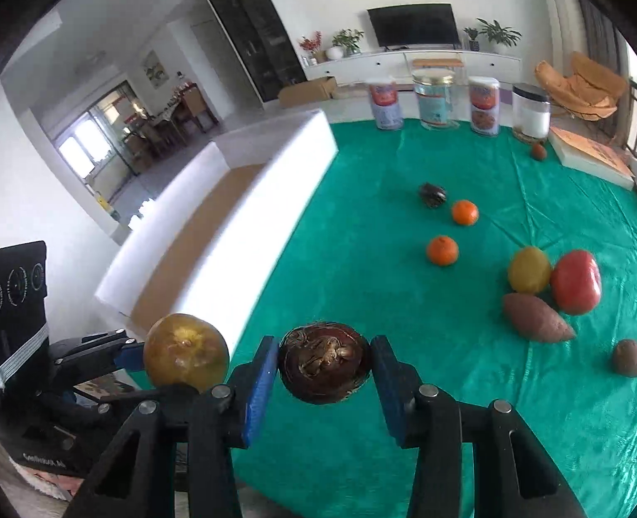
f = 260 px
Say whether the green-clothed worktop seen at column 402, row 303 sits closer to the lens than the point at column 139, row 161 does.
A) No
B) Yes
B)
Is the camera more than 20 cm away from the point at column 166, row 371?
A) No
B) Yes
A)
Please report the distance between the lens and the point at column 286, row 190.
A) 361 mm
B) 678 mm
A)
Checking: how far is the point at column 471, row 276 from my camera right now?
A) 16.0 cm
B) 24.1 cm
B)
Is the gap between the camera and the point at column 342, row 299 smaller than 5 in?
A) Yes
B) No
B)
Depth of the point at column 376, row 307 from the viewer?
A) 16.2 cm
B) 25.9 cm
B)
